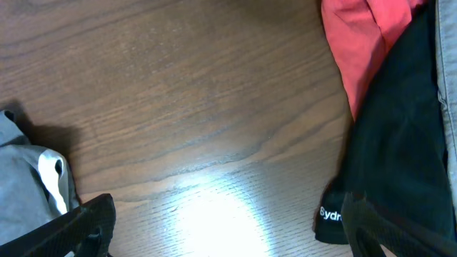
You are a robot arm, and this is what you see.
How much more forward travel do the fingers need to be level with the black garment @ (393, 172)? 0.129 meters
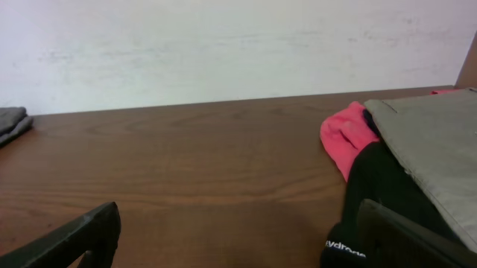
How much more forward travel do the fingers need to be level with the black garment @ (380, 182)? 0.185 meters
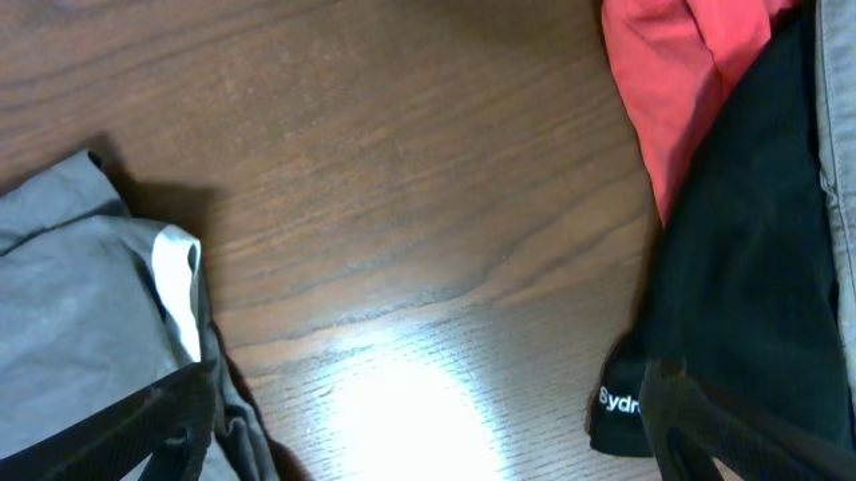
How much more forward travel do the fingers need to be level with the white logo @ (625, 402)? 0.119 meters
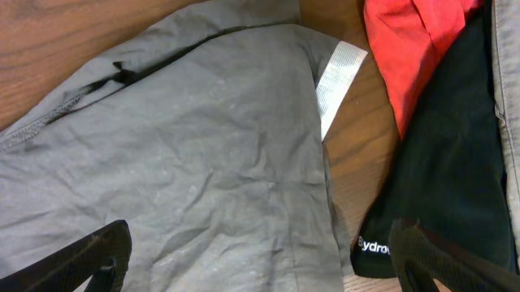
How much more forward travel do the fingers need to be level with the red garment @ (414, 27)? 0.181 meters
